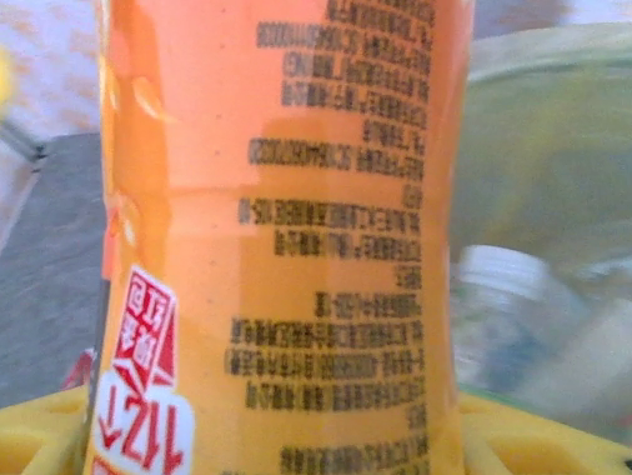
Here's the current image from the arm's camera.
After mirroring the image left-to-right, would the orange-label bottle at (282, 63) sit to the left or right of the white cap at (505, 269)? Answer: right
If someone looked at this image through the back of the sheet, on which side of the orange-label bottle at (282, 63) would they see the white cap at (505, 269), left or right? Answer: left
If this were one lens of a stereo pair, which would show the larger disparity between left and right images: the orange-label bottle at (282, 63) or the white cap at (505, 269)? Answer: the orange-label bottle
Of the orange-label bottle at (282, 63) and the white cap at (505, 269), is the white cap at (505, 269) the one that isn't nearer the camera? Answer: yes
